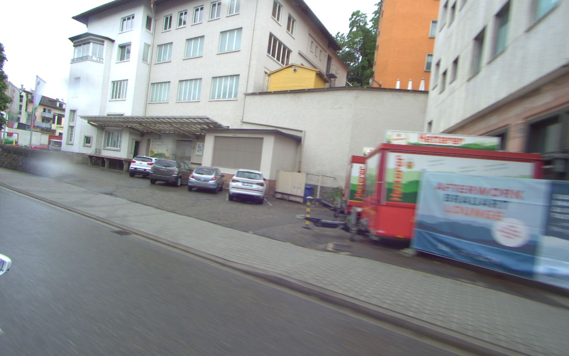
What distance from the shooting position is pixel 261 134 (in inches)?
776

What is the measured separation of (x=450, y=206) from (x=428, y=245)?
38.4 inches

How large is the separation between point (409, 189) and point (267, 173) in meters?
13.0

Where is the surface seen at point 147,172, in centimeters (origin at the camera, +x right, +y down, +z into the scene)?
(-990, -94, 2097)

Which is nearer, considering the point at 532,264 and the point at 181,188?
the point at 532,264

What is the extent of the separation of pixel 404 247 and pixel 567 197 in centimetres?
370

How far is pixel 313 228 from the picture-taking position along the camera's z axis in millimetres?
9661

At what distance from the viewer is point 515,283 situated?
5655 mm

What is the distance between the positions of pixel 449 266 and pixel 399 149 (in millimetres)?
2762

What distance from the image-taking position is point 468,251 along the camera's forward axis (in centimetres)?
608

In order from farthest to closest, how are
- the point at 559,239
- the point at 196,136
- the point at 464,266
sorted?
the point at 196,136
the point at 464,266
the point at 559,239

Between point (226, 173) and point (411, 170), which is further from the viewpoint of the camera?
point (226, 173)

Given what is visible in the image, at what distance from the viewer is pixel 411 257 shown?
676cm

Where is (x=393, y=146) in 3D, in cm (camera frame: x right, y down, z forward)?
(262, -91, 710)

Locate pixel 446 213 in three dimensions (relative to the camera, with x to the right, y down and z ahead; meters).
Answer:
(3.58, 0.58, 6.51)

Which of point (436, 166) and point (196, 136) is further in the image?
point (196, 136)

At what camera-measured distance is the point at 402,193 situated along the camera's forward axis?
7041 millimetres

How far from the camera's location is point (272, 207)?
1515cm

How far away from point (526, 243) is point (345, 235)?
4436mm

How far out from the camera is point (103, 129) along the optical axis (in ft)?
113

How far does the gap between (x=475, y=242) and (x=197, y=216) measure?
783 centimetres

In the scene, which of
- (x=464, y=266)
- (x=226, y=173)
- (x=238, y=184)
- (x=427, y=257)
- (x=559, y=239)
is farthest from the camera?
(x=226, y=173)

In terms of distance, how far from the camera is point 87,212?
8.42 meters
